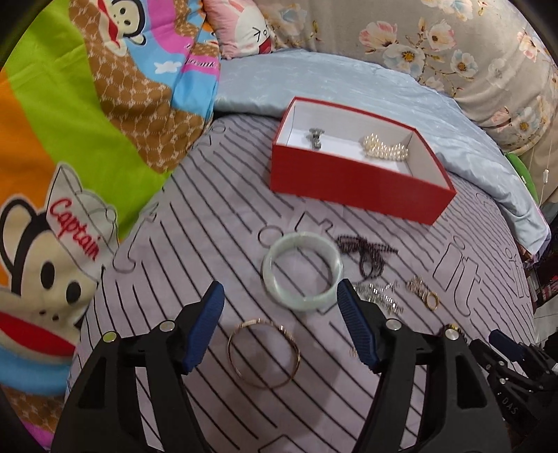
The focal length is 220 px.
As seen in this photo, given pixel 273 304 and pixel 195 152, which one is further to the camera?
pixel 195 152

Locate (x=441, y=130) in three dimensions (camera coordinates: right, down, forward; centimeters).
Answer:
(44.7, -26.4, 42.1)

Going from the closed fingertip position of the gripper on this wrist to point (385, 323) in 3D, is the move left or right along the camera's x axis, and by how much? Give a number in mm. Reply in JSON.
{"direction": "right", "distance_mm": 44}

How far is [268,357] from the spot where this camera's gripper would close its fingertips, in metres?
0.071

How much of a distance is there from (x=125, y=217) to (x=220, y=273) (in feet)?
0.512

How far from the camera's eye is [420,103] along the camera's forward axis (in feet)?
1.848

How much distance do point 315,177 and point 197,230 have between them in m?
0.136

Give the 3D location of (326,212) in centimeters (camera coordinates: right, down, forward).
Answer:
(5.4, -1.5, 23.9)

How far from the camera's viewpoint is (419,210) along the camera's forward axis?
226 mm

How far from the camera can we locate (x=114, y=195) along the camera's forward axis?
0.678 ft

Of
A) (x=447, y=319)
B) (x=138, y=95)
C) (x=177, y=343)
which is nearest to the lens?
(x=177, y=343)

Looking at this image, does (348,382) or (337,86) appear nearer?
(348,382)

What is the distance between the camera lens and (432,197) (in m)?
0.205

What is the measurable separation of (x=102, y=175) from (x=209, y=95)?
266 millimetres

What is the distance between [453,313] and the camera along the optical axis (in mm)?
168

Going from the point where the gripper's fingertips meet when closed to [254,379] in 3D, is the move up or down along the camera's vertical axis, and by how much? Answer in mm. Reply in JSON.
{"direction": "down", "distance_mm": 84}

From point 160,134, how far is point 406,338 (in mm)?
435

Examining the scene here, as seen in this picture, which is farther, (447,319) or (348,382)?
(447,319)

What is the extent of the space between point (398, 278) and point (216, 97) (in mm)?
429

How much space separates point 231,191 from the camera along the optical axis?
0.245m

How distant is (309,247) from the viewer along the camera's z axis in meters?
0.208

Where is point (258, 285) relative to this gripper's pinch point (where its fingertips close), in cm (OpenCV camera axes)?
(-1.8, 1.7, 5.1)

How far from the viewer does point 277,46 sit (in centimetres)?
80.5

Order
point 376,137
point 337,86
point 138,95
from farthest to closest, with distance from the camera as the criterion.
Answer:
point 337,86, point 376,137, point 138,95

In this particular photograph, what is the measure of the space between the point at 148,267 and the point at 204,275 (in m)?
0.059

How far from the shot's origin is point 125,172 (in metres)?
0.235

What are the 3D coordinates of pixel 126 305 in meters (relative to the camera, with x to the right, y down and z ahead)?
(-0.141, 0.073, 0.152)
